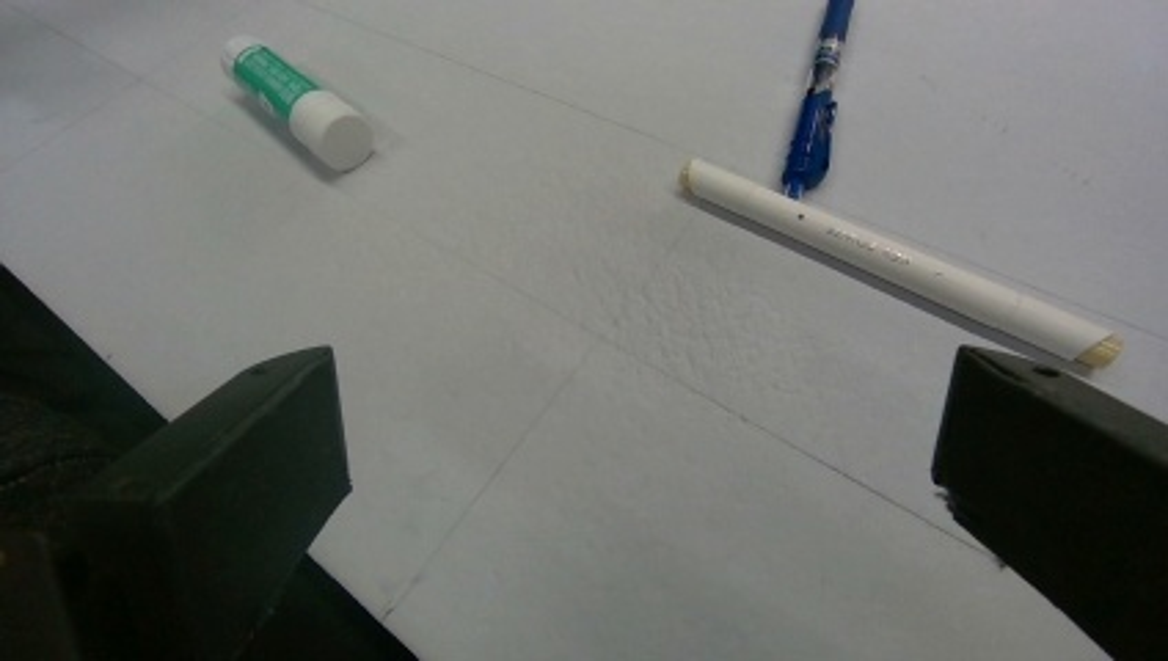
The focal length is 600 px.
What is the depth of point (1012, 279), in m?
0.202
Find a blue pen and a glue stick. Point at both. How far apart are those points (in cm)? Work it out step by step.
Blue pen: pixel (808, 158), depth ≈ 22.9 cm
Glue stick: pixel (329, 128), depth ≈ 24.6 cm
Difference across the image ≈ 19.2 cm
Depth difference = 24.6 − 22.9 = 1.7 cm
Straight-line distance = √(difference across the image² + depth difference²) = √(19.2² + 1.7²) = 19.3 cm
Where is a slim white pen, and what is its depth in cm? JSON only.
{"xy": [954, 287], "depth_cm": 19.5}
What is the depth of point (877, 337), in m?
0.197
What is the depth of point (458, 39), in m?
0.305
